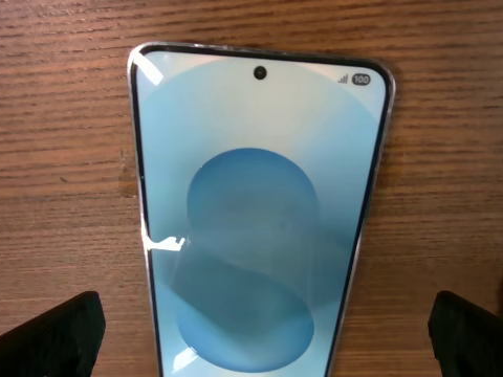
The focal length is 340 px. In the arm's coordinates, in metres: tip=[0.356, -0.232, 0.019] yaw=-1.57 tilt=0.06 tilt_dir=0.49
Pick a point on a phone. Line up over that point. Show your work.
Phone: at (261, 122)
Where the gripper would land: (269, 257)
Gap right in the picture ≈ -0.003 m
Gap up in the picture ≈ 0.047 m
Picture right, in the arm's axes = (cos(yaw), sin(yaw)) = (cos(-1.57), sin(-1.57)) = (0.001, -1.000)
Picture up, in the arm's axes = (-sin(yaw), cos(yaw)) = (1.000, 0.001)
Move = gap right × picture right + gap up × picture up = -0.003 × (0.001, -1.000) + 0.047 × (1.000, 0.001) = (0.047, 0.003) m
Target = tip + move = (0.356, -0.232) + (0.047, 0.003) = (0.403, -0.229) m
Length of the move = √(0.047² + 0.003²) = 0.047 m
Already lined up (within 0.02 m)? 0.047 ≥ 0.02, so no
